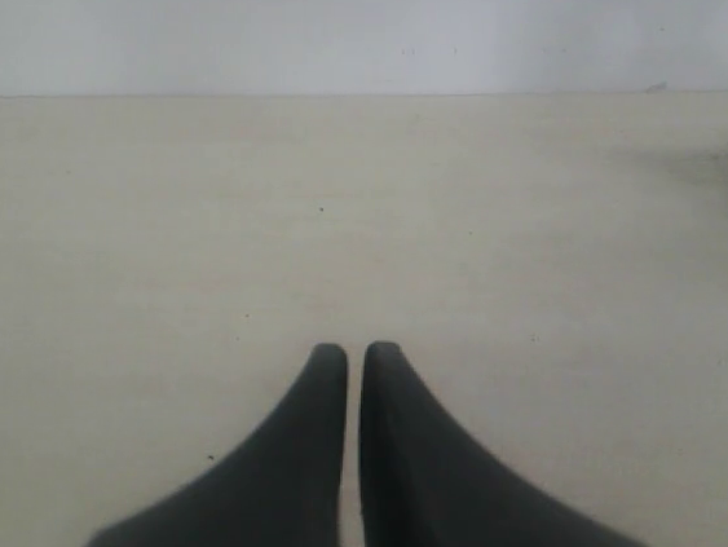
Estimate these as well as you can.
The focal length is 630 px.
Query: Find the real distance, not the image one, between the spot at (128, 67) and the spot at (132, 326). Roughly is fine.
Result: about 15 inches
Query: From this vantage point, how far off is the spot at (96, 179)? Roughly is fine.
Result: about 21 inches
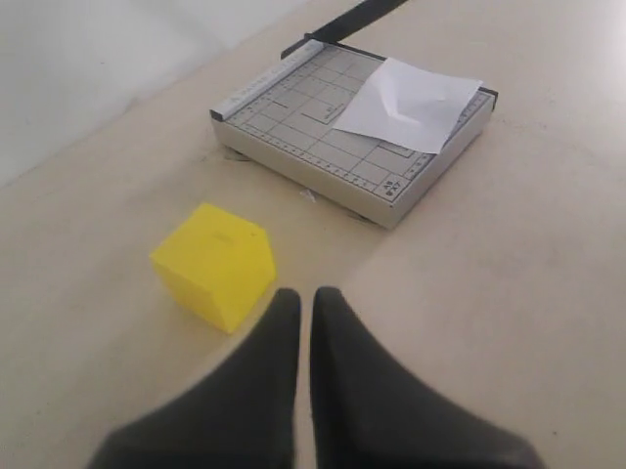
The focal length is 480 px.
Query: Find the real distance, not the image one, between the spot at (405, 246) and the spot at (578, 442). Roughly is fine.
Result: about 7 inches
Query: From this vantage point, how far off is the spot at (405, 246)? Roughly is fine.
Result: about 16 inches
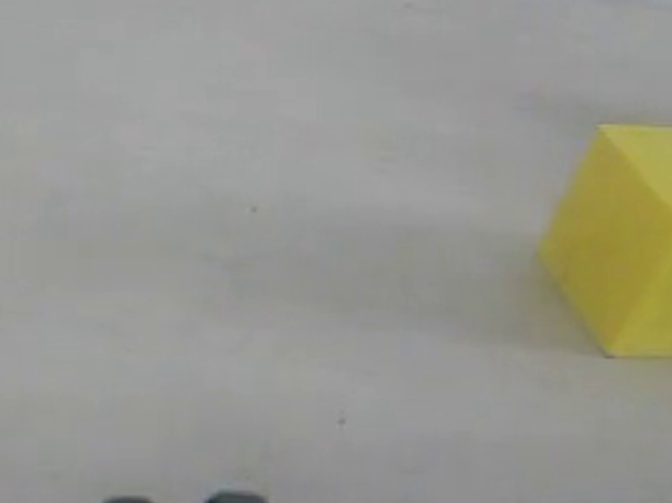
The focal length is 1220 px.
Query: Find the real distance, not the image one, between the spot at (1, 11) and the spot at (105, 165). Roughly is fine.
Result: about 5 inches
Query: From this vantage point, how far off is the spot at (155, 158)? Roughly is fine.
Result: about 19 inches
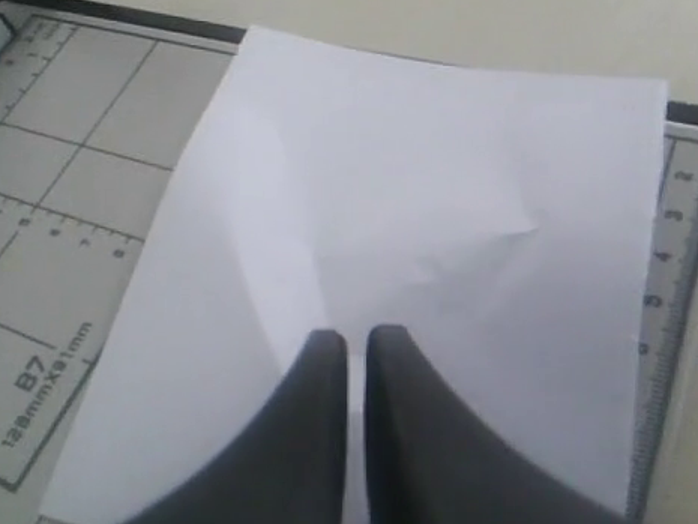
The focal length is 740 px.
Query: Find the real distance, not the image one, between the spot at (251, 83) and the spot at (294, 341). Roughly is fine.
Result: about 3 inches
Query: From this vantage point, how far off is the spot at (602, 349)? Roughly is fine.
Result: about 6 inches
